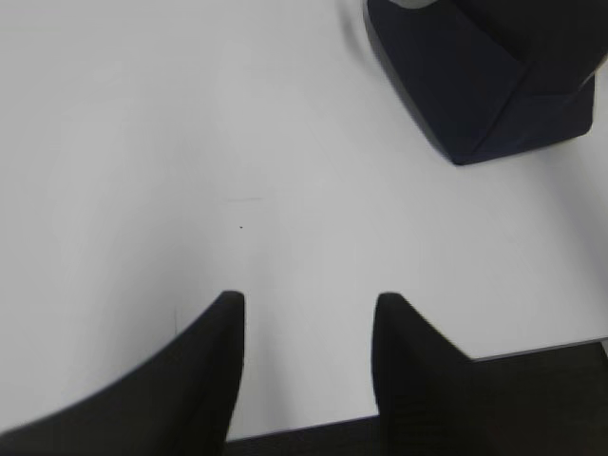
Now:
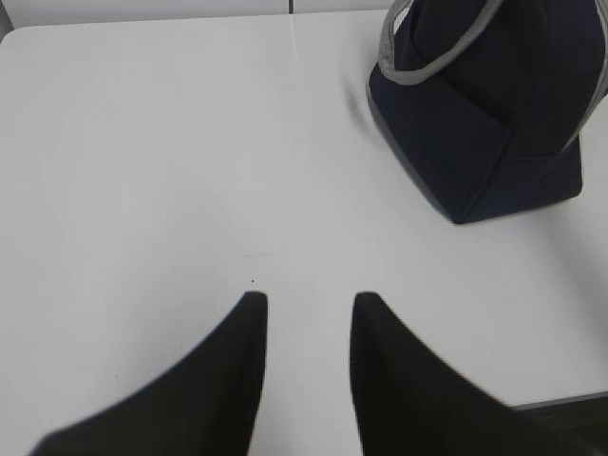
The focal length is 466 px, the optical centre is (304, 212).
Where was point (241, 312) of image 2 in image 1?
on the gripper
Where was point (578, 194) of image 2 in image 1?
[585, 132]
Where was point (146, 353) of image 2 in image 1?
[135, 306]
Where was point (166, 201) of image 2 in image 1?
[147, 141]
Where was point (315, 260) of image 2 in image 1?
[309, 206]
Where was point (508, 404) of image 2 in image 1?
[504, 351]
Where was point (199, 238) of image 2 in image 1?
[185, 183]
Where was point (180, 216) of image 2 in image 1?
[162, 158]
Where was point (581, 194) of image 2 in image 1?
[589, 132]
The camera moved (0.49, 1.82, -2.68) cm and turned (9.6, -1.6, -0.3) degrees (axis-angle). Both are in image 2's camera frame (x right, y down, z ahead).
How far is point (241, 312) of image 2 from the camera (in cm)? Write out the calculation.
In image 1: it moves with the camera, so can't triangulate
Depth by eye ≈ 10.2 cm
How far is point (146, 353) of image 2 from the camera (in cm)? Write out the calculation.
In image 1: (135, 306)
Lens distortion: small
With the camera's turn undone = (135, 306) rotated by (-9.6, 1.6, 0.3) degrees = (141, 389)
Disparity in y = 389 - 353 = 36 px
Pixels from centre = 389 - 212 = 177 px
Depth = (focal length * move down - pixels from centre * move ahead) / disparity = (466 * 1.82 - 177 * (-2.68)) / 36 = (848.12 - (-474.36)) / 36 = 1322.48 / 36 = 36.7 cm
